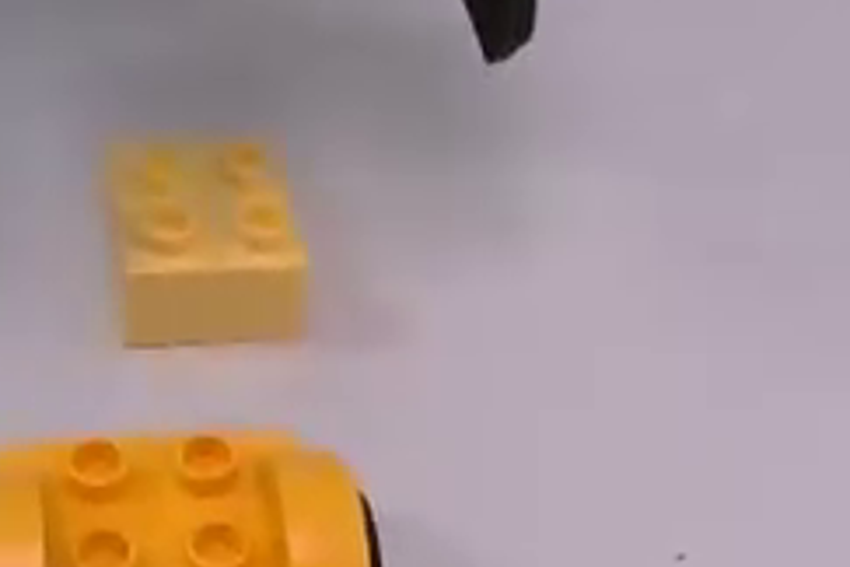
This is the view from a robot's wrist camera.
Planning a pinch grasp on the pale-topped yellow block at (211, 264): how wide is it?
About 32 millimeters
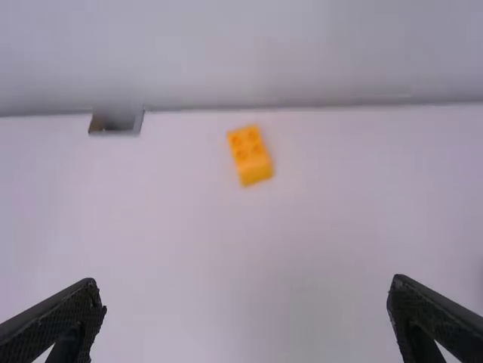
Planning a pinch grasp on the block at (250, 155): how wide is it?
About 33 millimeters
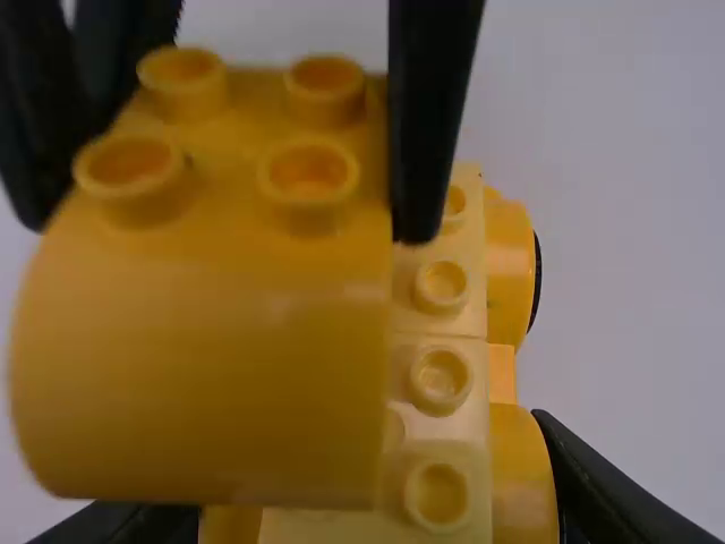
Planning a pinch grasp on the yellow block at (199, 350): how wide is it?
About 30 millimeters
